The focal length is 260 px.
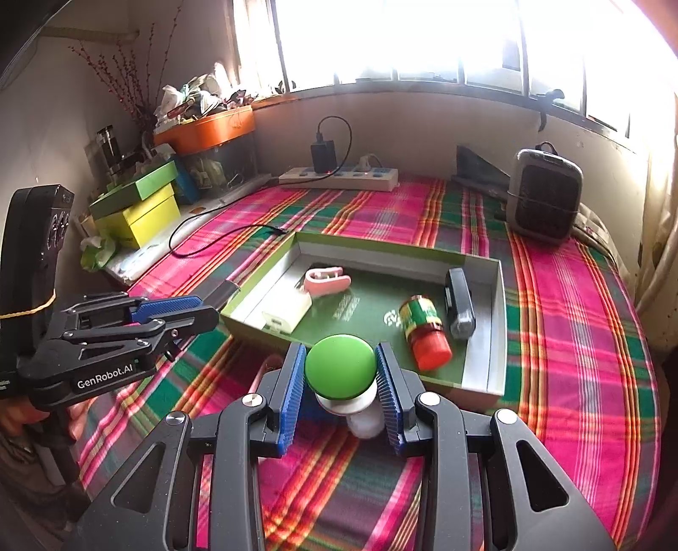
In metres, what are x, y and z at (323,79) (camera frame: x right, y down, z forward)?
(-0.032, -0.493, 0.481)

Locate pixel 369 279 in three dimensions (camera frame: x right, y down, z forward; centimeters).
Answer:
(3.5, -0.6, 28.2)

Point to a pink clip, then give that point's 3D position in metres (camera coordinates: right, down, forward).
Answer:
(326, 278), at (-0.010, -0.007, 0.266)

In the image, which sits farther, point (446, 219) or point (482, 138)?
point (482, 138)

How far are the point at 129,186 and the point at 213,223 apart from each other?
21.3cm

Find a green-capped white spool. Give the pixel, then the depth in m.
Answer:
[341, 371], 0.112 m

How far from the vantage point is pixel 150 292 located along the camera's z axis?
0.33 meters

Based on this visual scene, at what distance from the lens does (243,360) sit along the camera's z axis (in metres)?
0.22

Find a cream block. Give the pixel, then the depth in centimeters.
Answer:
[286, 314], 23.0 centimeters

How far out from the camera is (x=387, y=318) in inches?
9.40

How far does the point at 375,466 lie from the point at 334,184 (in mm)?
486

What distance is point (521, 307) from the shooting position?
0.23 m

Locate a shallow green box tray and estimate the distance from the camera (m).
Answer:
(483,382), 0.176 m

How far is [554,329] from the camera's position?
0.20 m

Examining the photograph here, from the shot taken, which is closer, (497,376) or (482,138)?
(497,376)

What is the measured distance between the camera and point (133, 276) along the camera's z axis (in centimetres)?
37.5

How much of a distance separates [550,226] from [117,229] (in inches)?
32.85

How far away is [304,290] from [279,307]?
0.03 m

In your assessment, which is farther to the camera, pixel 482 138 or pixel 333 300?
pixel 482 138

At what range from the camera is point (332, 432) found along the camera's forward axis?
0.550 ft

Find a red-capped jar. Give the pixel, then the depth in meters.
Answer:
(424, 331), 0.188 meters

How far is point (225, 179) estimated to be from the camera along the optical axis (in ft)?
1.92
